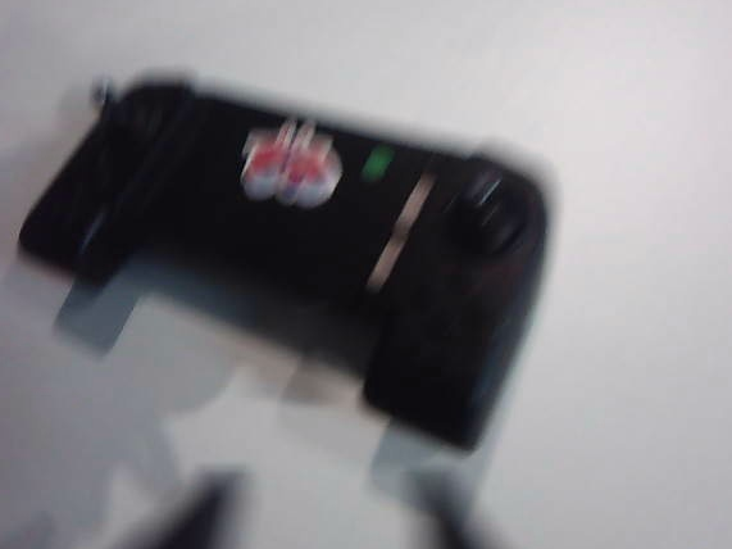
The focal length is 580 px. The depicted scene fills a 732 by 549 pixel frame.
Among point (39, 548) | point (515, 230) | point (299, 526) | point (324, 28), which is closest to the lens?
point (515, 230)

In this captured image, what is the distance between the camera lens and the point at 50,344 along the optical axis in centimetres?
28.9

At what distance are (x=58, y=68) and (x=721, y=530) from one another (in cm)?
39.5

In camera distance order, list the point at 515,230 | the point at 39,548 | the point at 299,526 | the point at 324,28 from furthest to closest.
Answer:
the point at 324,28 → the point at 39,548 → the point at 299,526 → the point at 515,230

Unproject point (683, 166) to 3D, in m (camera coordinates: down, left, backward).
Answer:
(-0.041, -0.121, -0.219)

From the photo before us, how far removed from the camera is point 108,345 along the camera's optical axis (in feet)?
0.911

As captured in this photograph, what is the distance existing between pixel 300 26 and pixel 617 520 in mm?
264

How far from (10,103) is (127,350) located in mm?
191

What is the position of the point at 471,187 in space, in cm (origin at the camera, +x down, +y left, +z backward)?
(-3.0, -3.7, -20.2)

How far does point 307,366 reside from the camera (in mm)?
243

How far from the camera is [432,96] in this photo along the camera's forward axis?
264 mm

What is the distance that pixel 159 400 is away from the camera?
260 millimetres

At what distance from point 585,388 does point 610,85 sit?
0.412 feet

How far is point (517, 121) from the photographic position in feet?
0.810

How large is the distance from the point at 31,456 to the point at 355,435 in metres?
0.156

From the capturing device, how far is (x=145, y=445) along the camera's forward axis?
256mm

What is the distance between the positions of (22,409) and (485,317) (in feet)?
0.748

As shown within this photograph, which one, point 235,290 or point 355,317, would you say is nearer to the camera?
point 355,317

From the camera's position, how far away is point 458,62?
0.871ft

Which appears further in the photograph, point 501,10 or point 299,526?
point 501,10

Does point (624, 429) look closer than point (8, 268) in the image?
Yes

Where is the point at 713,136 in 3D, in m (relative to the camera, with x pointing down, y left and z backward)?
(-0.053, -0.133, -0.219)

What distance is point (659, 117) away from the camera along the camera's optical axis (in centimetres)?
22.8
